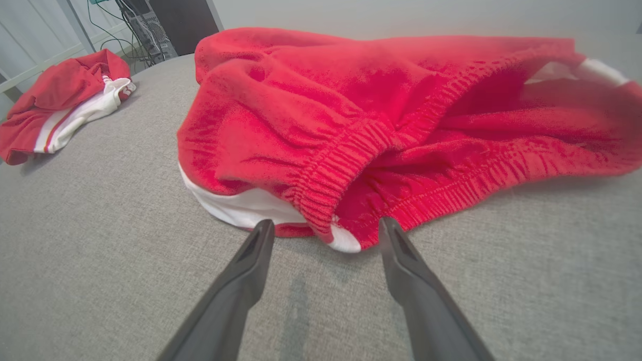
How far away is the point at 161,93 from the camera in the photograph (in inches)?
13.07

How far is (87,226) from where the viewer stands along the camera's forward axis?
18.9 centimetres

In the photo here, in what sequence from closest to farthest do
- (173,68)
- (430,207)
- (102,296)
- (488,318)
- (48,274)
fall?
(488,318), (430,207), (102,296), (48,274), (173,68)

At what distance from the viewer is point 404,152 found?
129mm

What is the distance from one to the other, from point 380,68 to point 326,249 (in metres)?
0.091

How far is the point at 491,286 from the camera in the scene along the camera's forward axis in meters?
0.099

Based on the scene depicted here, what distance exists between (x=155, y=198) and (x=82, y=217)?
71mm

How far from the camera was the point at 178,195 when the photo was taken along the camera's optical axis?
0.598 feet

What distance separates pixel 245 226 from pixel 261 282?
0.065m

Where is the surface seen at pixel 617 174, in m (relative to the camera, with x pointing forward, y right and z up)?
(0.109, 0.132, 0.003)

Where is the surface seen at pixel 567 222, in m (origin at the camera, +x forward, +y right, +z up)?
(0.108, 0.107, -0.018)

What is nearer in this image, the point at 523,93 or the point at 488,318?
the point at 488,318

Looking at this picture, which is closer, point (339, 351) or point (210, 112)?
point (339, 351)

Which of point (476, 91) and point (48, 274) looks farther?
point (48, 274)

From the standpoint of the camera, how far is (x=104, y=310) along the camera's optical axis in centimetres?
14.2

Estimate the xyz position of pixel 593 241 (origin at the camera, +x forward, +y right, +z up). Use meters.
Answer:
(0.100, 0.112, -0.025)

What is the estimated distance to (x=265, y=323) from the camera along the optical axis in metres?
0.112

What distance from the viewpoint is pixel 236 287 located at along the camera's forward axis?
0.071 m

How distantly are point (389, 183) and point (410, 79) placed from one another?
0.052 m

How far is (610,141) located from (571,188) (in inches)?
1.13

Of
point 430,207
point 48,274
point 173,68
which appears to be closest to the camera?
point 430,207

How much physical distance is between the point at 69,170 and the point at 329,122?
0.952ft

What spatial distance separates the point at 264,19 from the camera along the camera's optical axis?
715 mm
